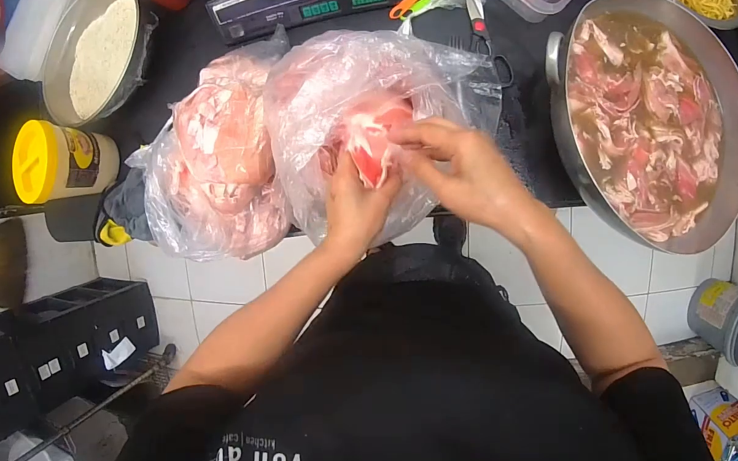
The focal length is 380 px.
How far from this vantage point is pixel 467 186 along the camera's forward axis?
0.941ft

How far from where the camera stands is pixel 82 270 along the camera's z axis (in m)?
1.623

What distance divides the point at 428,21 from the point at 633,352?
1.893ft

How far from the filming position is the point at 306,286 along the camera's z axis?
366 millimetres

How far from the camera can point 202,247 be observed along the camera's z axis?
52.7 centimetres

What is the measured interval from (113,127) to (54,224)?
1.228 feet

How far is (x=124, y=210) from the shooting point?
2.229ft

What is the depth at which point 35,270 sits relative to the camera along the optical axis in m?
1.239

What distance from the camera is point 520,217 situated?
0.287 metres

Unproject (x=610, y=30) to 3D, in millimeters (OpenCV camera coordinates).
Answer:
(378, -306, 434)

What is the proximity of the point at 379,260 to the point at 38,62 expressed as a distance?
930 millimetres

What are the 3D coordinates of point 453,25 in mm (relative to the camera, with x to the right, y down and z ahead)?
(147, -349, 565)

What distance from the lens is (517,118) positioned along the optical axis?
0.584 m

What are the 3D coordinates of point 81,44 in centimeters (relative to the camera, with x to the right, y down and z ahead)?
(-72.4, -46.2, 65.1)

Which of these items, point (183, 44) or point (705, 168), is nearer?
point (705, 168)

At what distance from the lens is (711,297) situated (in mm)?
1097

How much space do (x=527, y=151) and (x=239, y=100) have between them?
0.477 m

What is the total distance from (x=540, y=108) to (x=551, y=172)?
112 millimetres

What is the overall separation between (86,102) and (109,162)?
0.188 m
